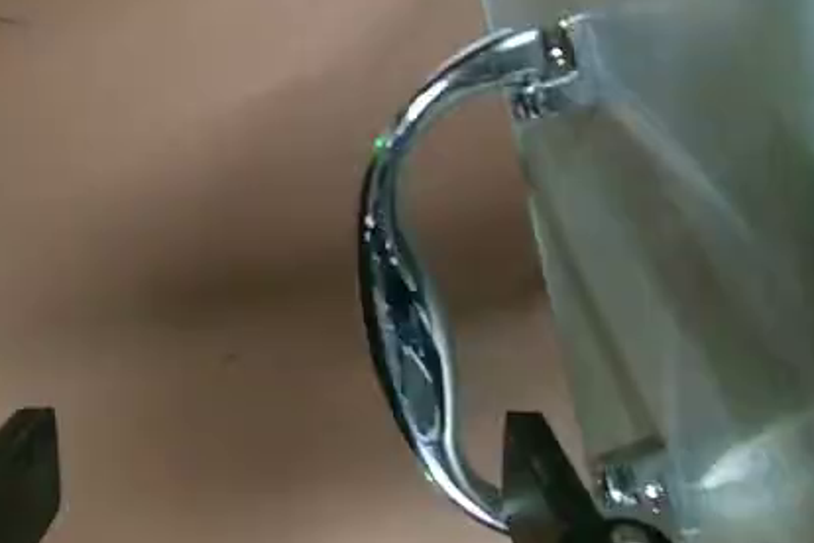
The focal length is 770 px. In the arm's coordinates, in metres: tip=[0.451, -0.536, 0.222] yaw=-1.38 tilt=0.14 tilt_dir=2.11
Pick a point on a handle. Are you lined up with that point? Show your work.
Handle: at (404, 303)
Spot straight below the gripper: (377, 201)
Gap right in the picture ≈ 0.023 m
Gap up in the picture ≈ 0.018 m (measured parallel to the ground, though from here the point appears below the landing spot)
Picture right, in the arm's axes = (cos(yaw), sin(yaw)) = (cos(-1.38), sin(-1.38)) = (0.190, -0.982)
Picture up, in the arm's axes = (-sin(yaw), cos(yaw)) = (0.982, 0.190)
Move = gap right × picture right + gap up × picture up = 0.023 × (0.190, -0.982) + 0.018 × (0.982, 0.190) = (0.022, -0.019) m
Target = tip + move = (0.451, -0.536) + (0.022, -0.019) = (0.473, -0.555) m
Distance to move = √(0.022² + (-0.019)²) = 0.029 m
Lined up (within 0.02 m)? 0.029 ≥ 0.02, so no
